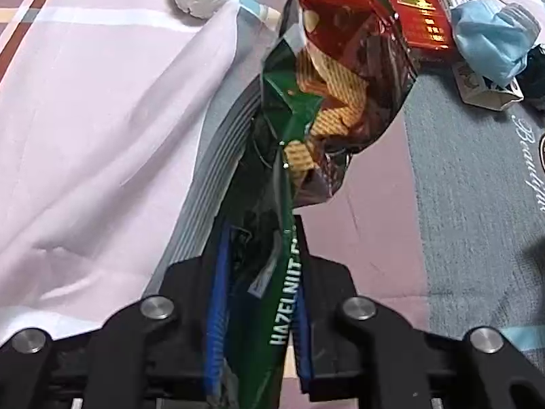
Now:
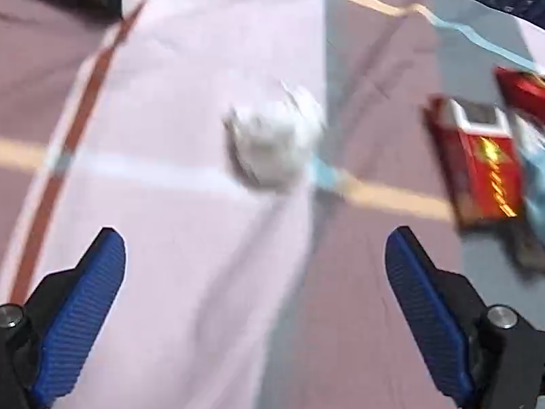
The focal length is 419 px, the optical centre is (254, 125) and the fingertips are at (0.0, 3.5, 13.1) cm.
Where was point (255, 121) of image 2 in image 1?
out of view
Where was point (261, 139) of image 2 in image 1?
out of view
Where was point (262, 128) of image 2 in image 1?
out of view
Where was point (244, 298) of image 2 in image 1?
[175, 83]
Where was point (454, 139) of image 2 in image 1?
out of view
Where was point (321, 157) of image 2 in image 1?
out of view
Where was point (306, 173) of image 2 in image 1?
[233, 2]
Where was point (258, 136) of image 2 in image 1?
out of view
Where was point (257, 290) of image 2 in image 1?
[186, 76]
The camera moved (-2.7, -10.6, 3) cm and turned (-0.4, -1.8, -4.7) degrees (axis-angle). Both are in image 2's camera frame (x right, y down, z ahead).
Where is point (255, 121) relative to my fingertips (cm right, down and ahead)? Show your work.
Match in image 1: out of view, so can't triangulate
Depth ≈ 22.7 cm
Right of the camera = (x − centre x) × depth ÷ focal length = (255 − 254) × 22.7 ÷ 419 = 0.1 cm
Down from the camera = (y − centre y) × depth ÷ focal length = (121 − 125) × 22.7 ÷ 419 = -0.2 cm
Offset = (right, down, depth) − fingertips = (0.1, -0.2, 22.7) − (0.0, 3.5, 13.1) = (0.1, -3.7, 9.6) cm
Between the fingers? no
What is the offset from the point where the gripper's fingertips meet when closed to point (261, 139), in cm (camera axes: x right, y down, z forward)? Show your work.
Match in image 1: out of view, so can't triangulate
Depth ≈ 22.3 cm
Right of the camera = (x − centre x) × depth ÷ focal length = (261 − 254) × 22.3 ÷ 419 = 0.4 cm
Down from the camera = (y − centre y) × depth ÷ focal length = (139 − 125) × 22.3 ÷ 419 = 0.7 cm
Offset = (right, down, depth) − fingertips = (0.4, 0.7, 22.3) − (0.0, 3.5, 13.1) = (0.4, -2.8, 9.2) cm
Between the fingers? no
